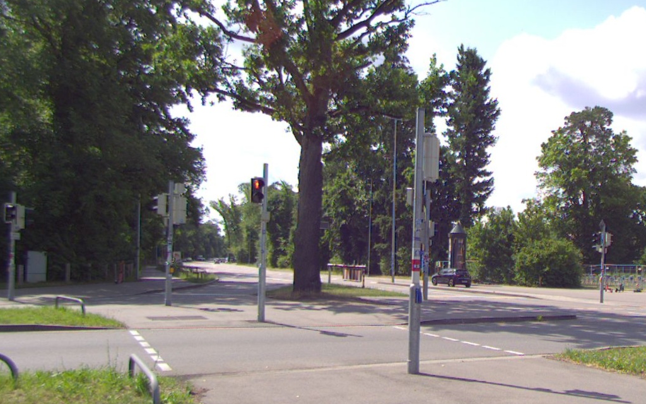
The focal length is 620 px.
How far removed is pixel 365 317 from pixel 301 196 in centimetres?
881

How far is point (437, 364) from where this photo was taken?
840cm

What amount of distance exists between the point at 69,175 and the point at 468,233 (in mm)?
38908

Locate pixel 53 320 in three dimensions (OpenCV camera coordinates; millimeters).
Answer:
(-4855, 2113, 11987)

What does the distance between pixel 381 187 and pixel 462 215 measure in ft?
44.3

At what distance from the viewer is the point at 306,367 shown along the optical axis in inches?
325

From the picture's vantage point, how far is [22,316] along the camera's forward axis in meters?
11.9

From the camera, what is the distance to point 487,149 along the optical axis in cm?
6461

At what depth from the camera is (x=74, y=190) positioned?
112ft

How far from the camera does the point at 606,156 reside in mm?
75714

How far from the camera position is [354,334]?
38.0ft

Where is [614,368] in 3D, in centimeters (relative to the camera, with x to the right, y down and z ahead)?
(414, 225, 820)

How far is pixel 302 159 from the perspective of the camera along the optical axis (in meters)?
22.9

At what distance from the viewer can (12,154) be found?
32.5 metres

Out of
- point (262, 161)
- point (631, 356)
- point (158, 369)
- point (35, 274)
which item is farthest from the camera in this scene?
point (35, 274)

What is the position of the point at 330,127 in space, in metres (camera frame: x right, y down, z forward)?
(0.34, -2.52, 22.42)

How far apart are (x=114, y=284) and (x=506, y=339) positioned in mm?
21083

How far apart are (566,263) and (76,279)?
37.5 metres

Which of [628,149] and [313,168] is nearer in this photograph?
[313,168]

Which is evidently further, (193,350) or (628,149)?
(628,149)

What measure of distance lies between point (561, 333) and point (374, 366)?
5977mm

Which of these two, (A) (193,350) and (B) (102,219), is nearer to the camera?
(A) (193,350)

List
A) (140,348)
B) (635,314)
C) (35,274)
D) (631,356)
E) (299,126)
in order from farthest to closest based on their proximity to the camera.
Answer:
1. (35,274)
2. (299,126)
3. (635,314)
4. (140,348)
5. (631,356)
